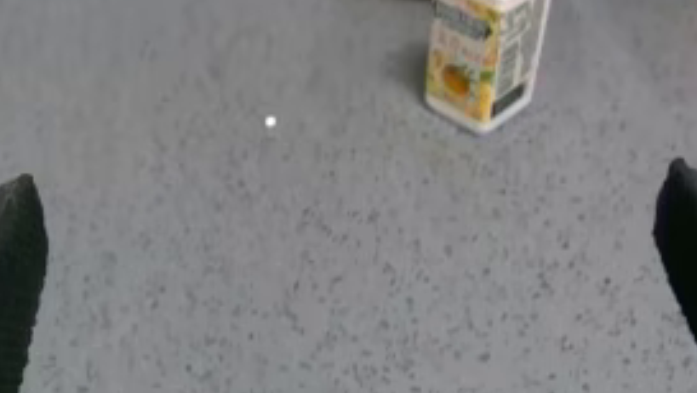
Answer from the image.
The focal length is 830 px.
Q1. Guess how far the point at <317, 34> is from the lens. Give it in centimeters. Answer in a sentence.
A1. The distance from the camera to the point at <317, 34> is 48.4 cm.

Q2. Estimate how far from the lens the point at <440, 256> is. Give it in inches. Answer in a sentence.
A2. Looking through the camera, the point at <440, 256> is about 14.0 in away.

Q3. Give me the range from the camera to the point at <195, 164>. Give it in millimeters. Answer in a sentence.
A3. Looking through the camera, the point at <195, 164> is about 399 mm away.

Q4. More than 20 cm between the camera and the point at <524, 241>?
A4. Yes.

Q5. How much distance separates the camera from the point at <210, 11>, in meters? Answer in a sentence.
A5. Measured from the camera, the point at <210, 11> is 0.504 m away.

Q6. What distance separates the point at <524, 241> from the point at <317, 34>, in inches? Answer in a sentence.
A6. As the crow flies, the point at <524, 241> to the point at <317, 34> is 7.5 in.

